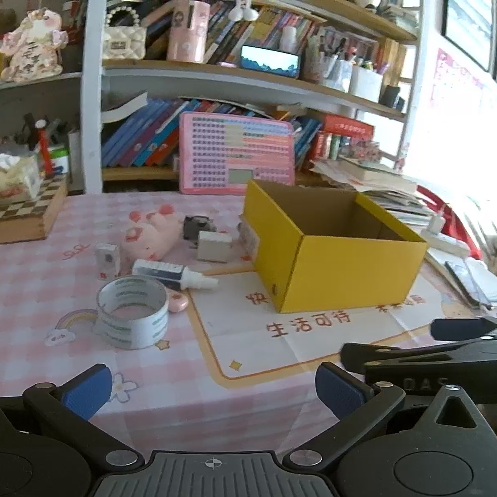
(1) The small white box at <214, 245> or the tape roll, which is larger in reality?
Solution: The tape roll
(2) Answer right or left: where is the yellow box at <329, 249> relative to the tape roll in the photo?
Solution: Right
(3) To reach the yellow box at <329, 249>, does the pink plush pig need to go left or right, judging by the image?
Solution: Right
(4) To get to the small white box at <214, 245> in this view, which way must the yellow box at <329, 249> slide, left or right?
Solution: Left
